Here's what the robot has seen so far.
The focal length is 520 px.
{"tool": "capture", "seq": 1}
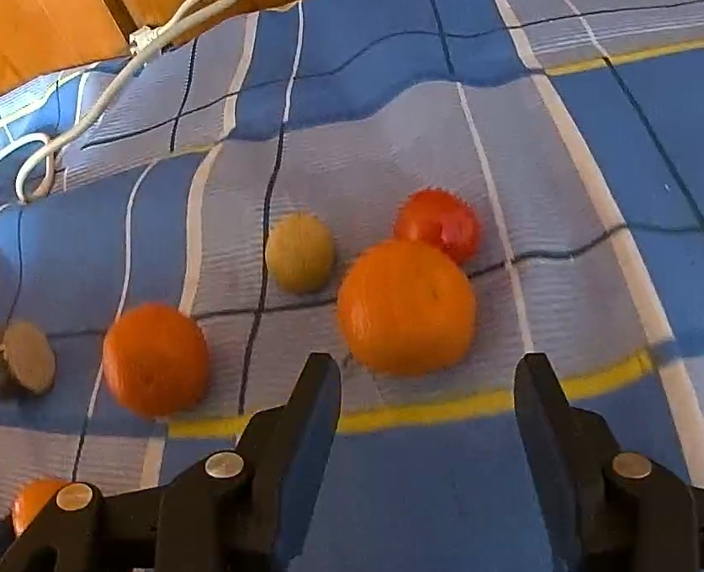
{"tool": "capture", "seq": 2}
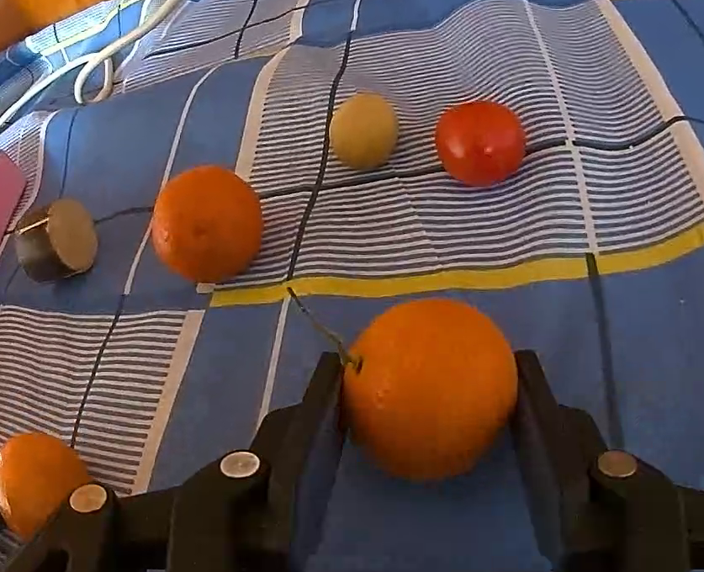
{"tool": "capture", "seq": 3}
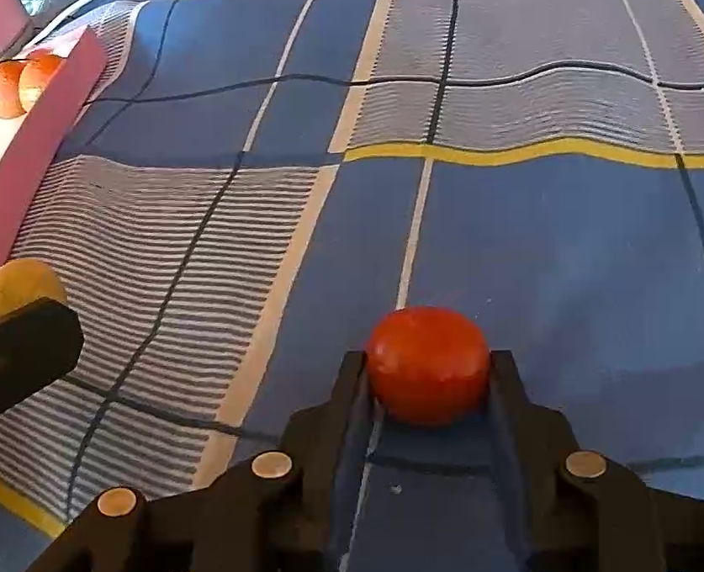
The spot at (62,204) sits 216 mm from the camera.
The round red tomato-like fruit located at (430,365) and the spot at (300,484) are 42 mm apart.
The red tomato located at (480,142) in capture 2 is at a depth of 151 mm.
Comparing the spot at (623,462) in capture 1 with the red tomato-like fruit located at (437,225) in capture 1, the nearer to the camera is the spot at (623,462) in capture 1.
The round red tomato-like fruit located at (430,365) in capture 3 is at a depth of 110 mm.
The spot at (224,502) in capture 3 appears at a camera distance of 74 mm.
